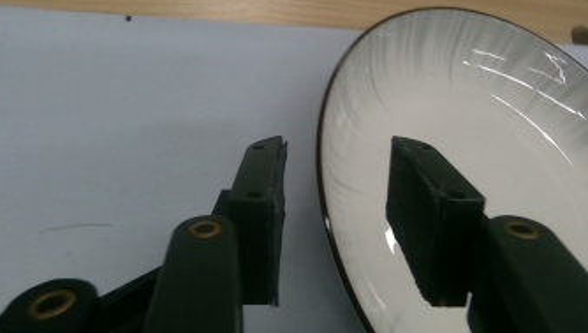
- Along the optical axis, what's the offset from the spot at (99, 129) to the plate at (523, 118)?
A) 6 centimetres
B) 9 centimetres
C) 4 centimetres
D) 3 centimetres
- A
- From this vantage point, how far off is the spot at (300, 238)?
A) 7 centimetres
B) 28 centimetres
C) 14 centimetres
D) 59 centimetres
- C
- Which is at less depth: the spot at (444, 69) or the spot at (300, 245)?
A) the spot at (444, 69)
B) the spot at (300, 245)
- B
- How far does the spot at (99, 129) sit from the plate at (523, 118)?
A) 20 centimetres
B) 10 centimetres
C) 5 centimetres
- A
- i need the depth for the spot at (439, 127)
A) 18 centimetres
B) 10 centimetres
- A
